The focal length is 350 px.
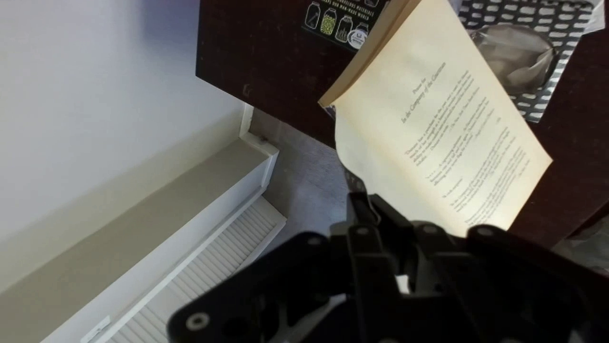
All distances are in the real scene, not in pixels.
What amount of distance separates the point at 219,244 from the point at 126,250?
29.60 inches

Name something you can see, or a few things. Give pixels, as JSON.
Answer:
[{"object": "page block", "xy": [447, 128]}]

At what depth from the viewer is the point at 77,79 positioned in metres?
0.90

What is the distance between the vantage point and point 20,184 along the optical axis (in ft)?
2.95

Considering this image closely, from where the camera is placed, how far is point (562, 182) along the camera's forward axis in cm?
62.8

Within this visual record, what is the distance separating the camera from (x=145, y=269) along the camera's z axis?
1439 mm

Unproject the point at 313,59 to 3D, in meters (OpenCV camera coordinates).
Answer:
(0.014, -0.243, 0.740)

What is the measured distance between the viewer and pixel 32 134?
86.3 cm

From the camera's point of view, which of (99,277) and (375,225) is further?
(99,277)

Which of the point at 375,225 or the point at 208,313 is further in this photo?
the point at 375,225

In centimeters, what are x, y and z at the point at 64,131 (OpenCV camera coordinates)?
(-64.9, -11.5, 93.6)

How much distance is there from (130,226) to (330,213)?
1145 millimetres

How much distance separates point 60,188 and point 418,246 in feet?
3.91

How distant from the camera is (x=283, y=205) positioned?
2338 millimetres

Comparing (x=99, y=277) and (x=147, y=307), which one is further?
(x=147, y=307)

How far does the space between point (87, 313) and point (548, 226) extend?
4.545 feet

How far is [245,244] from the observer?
2.14 m

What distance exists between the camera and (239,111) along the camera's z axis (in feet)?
5.82
